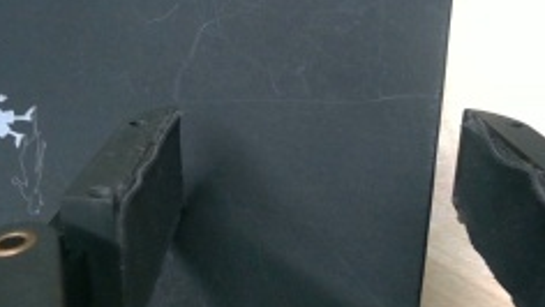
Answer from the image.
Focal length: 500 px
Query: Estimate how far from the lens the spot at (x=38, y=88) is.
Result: Approx. 16.3 centimeters.
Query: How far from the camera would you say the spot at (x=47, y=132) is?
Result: Approx. 15.6 centimeters.
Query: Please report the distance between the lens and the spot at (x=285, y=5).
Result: Approx. 15.9 centimeters.
